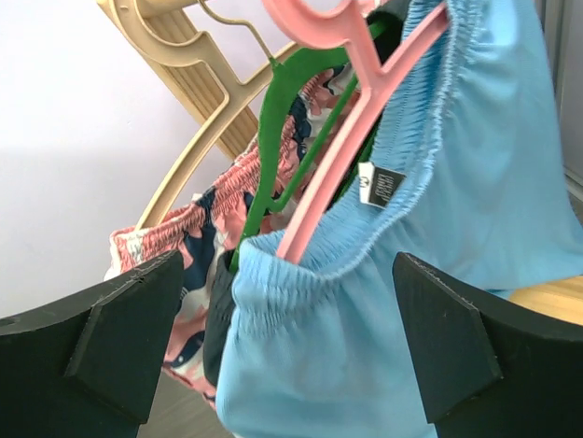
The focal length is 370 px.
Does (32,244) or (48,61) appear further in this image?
(32,244)

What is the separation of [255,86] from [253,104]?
2.0 centimetres

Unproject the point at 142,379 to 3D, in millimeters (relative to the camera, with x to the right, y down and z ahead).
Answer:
(-46, 49, 112)

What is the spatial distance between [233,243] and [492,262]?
0.249 metres

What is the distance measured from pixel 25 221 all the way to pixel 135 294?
20.81 inches

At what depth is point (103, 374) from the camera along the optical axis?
8.9 centimetres

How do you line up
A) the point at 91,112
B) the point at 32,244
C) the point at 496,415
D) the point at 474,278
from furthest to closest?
the point at 32,244 > the point at 91,112 > the point at 474,278 > the point at 496,415

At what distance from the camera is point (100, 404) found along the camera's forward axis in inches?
3.44

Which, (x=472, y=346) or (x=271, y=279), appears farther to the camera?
(x=271, y=279)

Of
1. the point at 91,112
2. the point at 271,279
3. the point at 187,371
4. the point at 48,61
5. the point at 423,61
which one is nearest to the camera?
the point at 271,279

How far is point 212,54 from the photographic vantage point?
27.9cm

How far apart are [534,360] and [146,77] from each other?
18.99 inches

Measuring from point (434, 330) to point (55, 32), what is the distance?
472 millimetres

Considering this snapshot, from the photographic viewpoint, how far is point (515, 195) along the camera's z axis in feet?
1.076

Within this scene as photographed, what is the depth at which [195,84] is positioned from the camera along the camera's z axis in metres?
0.300

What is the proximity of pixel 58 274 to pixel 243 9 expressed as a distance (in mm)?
493

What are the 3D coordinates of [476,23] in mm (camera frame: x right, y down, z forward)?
(125, -132, 244)

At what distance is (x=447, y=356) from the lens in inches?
3.93

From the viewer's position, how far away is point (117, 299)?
9.6cm

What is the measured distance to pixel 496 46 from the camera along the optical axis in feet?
0.824

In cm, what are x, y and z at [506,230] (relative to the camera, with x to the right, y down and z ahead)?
(20.4, 1.1, 34.2)

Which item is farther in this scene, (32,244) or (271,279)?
(32,244)

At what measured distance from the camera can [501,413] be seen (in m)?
0.075
